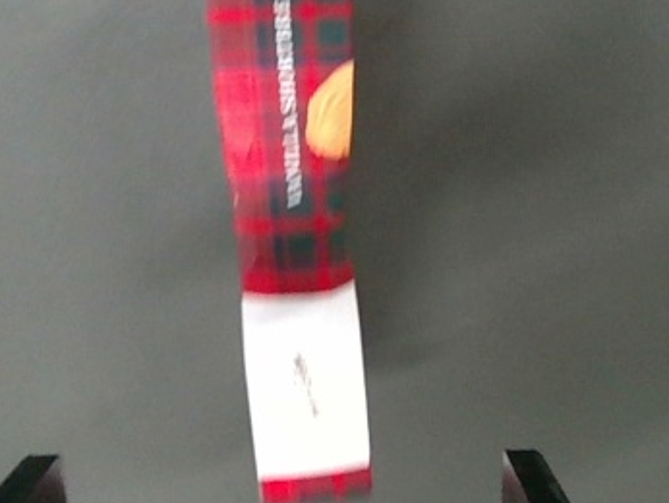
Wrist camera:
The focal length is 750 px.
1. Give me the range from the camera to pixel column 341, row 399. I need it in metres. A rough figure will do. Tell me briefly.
Maybe 0.26 meters.
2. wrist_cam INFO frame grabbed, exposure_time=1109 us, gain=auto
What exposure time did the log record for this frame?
1109 us
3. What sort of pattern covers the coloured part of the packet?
It has a tartan plaid pattern, mostly red with dark crossing bands.
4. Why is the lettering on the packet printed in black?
It isn't; the lettering is white.
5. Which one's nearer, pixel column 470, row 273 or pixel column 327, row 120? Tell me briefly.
Pixel column 327, row 120 is closest.
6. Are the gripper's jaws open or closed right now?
The jaws are open, with a wide gap between them.
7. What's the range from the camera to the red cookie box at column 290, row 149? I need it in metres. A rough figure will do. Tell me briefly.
0.22 meters from the camera.
